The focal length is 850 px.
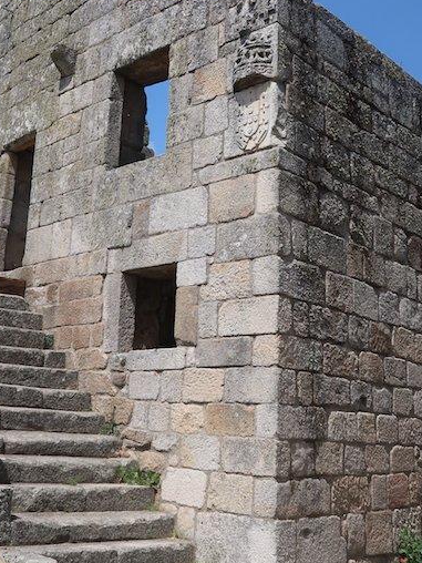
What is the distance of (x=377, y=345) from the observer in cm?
645

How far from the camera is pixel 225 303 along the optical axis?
5801 mm

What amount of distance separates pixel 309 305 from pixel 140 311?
1801 millimetres

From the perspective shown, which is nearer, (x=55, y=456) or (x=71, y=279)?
(x=55, y=456)

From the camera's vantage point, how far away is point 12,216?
8838 millimetres

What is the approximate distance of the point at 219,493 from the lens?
18.2 ft

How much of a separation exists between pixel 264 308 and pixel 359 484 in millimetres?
1486

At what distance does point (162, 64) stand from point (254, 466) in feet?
12.0

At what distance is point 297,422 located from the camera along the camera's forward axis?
5.53 meters

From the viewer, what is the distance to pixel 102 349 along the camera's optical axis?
6.77 m

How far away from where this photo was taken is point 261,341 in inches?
217

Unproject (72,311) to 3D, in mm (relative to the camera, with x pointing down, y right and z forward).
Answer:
(255, -1168, 7187)

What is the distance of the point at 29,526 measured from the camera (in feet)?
16.4

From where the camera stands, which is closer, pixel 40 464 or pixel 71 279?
pixel 40 464

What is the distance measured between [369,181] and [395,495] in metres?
2.33

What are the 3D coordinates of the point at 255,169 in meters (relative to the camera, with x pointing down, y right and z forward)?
(-0.77, 0.30, 5.78)

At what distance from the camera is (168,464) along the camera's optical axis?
5.97 meters

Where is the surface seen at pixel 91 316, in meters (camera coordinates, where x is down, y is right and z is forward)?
(0.28, -0.98, 6.98)

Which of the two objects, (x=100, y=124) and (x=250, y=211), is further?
(x=100, y=124)

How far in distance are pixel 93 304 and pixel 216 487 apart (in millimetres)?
2053

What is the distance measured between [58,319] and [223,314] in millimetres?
2051
